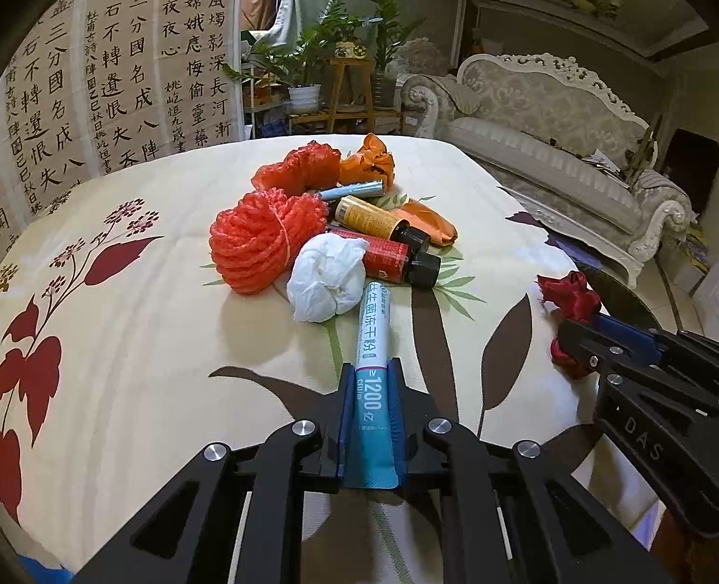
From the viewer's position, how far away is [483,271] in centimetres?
18.9

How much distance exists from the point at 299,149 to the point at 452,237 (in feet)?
0.505

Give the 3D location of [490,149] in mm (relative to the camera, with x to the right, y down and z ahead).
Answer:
(708, -787, 1328)

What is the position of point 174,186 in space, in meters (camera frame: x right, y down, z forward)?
(-0.222, -0.128, 0.279)

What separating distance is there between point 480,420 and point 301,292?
102mm

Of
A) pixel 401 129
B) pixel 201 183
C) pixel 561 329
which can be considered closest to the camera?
pixel 561 329

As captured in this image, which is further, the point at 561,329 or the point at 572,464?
the point at 561,329

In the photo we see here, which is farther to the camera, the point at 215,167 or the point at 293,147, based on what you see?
the point at 293,147

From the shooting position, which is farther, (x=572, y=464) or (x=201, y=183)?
(x=201, y=183)

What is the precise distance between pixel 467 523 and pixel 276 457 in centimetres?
4.7

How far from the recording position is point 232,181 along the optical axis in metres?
0.278

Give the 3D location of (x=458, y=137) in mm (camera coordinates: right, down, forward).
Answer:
(552, -886, 1410)

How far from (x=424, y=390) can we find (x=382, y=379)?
0.031 metres

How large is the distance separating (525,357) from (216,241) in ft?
0.582

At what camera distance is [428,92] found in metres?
1.361

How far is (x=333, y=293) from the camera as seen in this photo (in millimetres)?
137

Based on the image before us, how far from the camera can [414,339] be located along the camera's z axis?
147 mm

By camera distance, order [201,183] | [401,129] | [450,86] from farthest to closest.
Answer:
1. [401,129]
2. [450,86]
3. [201,183]

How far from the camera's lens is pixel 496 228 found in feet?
0.755

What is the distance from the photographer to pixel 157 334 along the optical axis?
0.452 feet

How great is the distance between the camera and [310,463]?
0.065 m

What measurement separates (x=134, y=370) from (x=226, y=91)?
1175 millimetres

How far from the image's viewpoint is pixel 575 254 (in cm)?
128.3
